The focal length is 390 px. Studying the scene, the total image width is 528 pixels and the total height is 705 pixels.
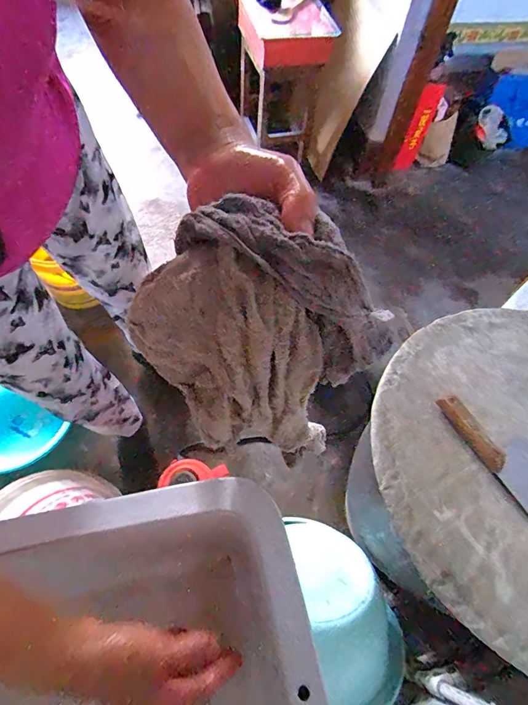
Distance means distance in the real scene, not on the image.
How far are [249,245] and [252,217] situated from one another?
0.064 feet

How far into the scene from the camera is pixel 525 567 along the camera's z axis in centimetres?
48.5

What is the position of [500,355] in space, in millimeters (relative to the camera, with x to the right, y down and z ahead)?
(390, 6, 646)

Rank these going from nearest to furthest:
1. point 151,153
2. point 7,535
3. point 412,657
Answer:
point 7,535
point 412,657
point 151,153

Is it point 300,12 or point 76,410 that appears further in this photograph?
point 300,12

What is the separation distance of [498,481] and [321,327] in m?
0.452

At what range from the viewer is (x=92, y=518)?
0.387 metres

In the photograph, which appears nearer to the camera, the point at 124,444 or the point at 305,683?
the point at 305,683

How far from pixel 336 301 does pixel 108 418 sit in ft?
2.820

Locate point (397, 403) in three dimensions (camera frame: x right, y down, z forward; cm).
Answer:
(20.3, 7.8, 59.5)

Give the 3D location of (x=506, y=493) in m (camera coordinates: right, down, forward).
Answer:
(0.328, 0.190, 0.530)

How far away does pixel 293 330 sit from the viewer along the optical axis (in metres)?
0.245

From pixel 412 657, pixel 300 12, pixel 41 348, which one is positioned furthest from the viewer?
pixel 300 12

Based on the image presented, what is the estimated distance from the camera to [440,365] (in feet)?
2.064

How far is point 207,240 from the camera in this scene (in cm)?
23.6

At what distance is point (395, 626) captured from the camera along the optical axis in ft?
2.683

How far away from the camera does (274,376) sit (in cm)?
26.4

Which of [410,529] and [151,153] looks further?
[151,153]

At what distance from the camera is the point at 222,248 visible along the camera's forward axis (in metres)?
0.233

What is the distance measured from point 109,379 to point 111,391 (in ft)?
0.111

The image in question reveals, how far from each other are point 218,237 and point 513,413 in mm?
558

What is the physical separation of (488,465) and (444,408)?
0.095m

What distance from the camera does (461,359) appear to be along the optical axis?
2.099 feet
